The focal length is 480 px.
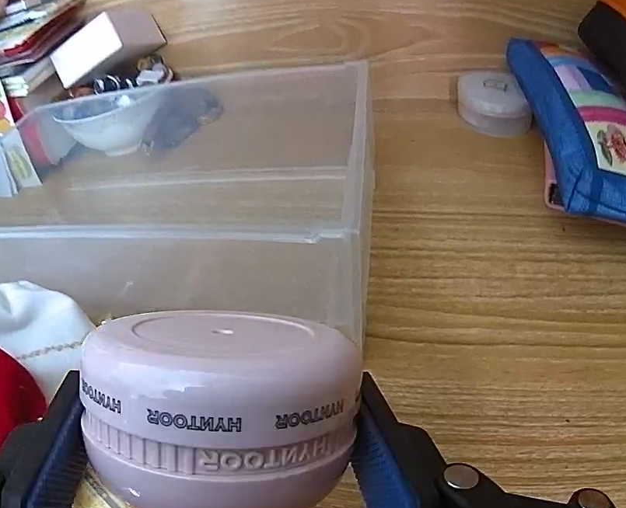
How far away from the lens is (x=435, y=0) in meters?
0.340

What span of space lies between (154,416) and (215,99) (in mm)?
263

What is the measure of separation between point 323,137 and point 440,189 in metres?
0.084

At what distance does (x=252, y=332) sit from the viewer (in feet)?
0.319

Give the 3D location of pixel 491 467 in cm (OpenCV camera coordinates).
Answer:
(7.4, 8.2, 16.8)

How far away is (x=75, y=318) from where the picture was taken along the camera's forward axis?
0.195 m

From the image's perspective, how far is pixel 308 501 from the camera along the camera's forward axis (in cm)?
8.1

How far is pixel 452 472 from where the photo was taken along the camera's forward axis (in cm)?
7.8

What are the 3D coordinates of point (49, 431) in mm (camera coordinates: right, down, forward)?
(-49, 34, 77)

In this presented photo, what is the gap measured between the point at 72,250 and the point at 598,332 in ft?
0.824

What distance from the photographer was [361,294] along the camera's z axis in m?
0.185

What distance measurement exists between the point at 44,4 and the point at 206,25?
14.9 centimetres

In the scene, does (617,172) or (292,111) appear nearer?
(617,172)

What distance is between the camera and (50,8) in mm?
318

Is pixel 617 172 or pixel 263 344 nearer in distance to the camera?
pixel 263 344

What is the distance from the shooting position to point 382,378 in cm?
20.5

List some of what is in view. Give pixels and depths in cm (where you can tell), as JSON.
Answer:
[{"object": "round pink jar", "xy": [220, 416], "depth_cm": 7.1}, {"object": "clear bin", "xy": [185, 222]}]

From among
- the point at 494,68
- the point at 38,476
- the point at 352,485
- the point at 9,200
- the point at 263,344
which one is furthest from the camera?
the point at 494,68
